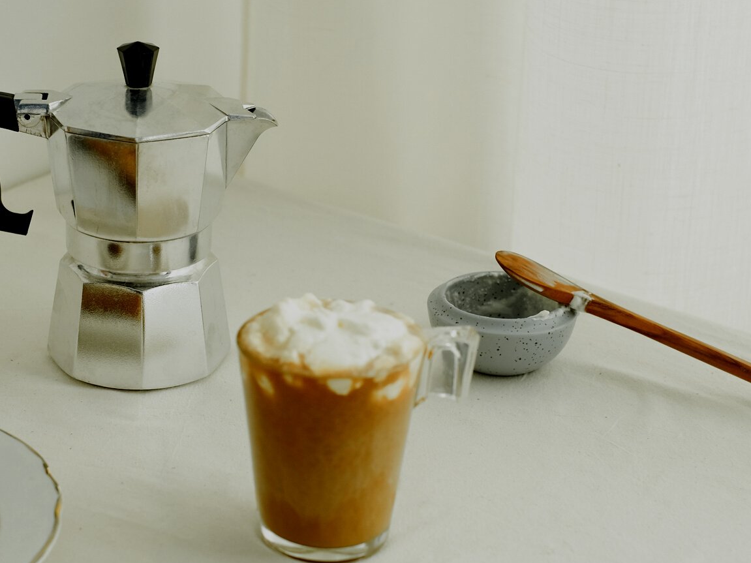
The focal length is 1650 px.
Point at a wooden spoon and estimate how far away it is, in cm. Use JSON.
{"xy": [660, 332], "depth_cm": 85.7}
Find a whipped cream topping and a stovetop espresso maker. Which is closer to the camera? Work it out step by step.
Whipped cream topping: at (333, 336), depth ≈ 67.1 cm
Stovetop espresso maker: at (126, 215), depth ≈ 80.3 cm
Compare the depths: 67.1 < 80.3
Closer: whipped cream topping
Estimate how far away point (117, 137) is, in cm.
78.1
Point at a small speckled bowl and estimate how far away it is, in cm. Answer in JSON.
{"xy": [504, 320], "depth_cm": 83.6}
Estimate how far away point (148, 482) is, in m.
0.763
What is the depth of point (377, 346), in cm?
67.0
